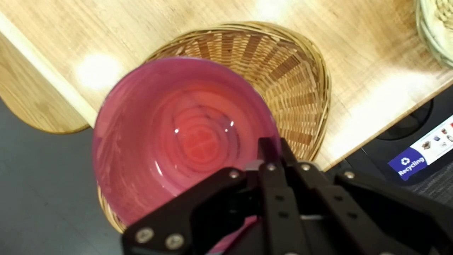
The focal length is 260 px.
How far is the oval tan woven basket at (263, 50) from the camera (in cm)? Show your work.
Real size ≈ 12.4 cm
Opposite edges: (195, 30), (327, 114)
Size in pixels = √((327 - 195)² + (114 - 30)²) = 156 px
Depth = focal length · real size / size in pixels = 260 · 12.4 / 156 = 20.7 cm
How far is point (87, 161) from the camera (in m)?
1.531
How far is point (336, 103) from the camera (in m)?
0.269
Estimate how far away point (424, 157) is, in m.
0.741
